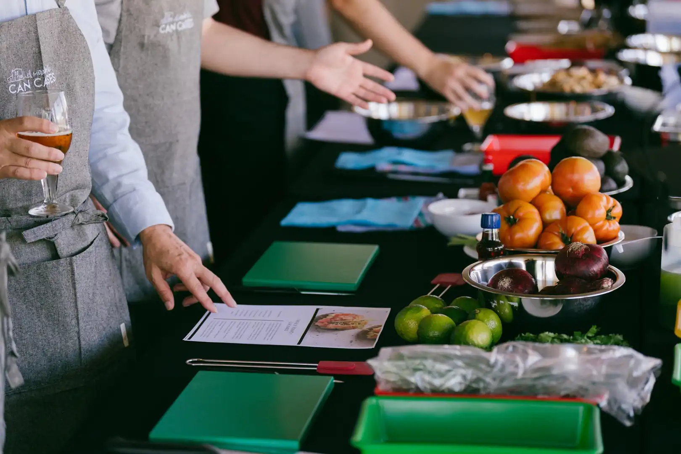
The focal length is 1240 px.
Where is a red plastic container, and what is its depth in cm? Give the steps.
Position in the image: (523, 146)
Opposite edges: (481, 150), (620, 139)
Size in pixels = sqrt((620 - 481)^2 + (150 - 139)^2) = 139 px
True size ≈ 30.0 cm
Distance = focal length * true size / size in pixels = 1240 * 30.0 / 139 = 267.6 cm
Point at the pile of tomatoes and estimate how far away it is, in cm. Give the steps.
Position in the image: (555, 205)
Opposite edges: (502, 200), (620, 209)
Size in pixels = sqrt((620 - 502)^2 + (209 - 200)^2) = 118 px
True size ≈ 19.1 cm
Distance = focal length * true size / size in pixels = 1240 * 19.1 / 118 = 200.7 cm
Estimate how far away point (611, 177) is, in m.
2.25
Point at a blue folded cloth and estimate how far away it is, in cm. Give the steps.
Position in the image: (410, 161)
Opposite edges: (336, 160), (480, 161)
Size in pixels = sqrt((480 - 336)^2 + (161 - 160)^2) = 144 px
True size ≈ 31.8 cm
Distance = focal length * true size / size in pixels = 1240 * 31.8 / 144 = 273.8 cm
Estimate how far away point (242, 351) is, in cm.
180.8
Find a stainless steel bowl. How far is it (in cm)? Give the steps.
Position in the image: (542, 280)
Opposite edges: (464, 270), (600, 300)
Size in pixels = sqrt((600 - 464)^2 + (300 - 270)^2) = 139 px
True size ≈ 19.8 cm
Distance = focal length * true size / size in pixels = 1240 * 19.8 / 139 = 176.6 cm
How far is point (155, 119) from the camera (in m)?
2.49
